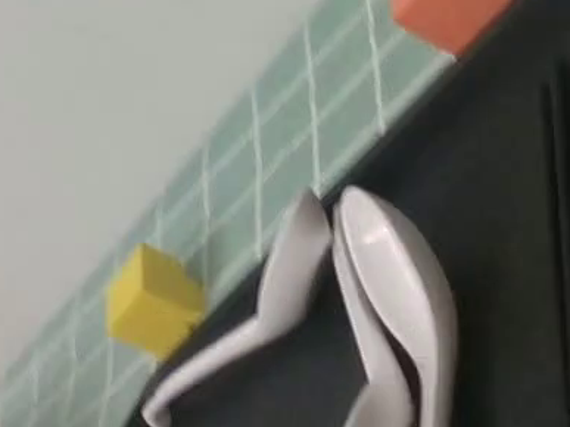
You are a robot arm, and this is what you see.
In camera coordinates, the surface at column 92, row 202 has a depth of 76 cm.
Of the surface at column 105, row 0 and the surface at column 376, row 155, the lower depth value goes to the surface at column 376, row 155.
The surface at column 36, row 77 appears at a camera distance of 70 cm.
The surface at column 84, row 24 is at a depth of 67 cm.
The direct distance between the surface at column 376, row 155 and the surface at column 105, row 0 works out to 21 cm.
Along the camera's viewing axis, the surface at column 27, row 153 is 73 cm out.
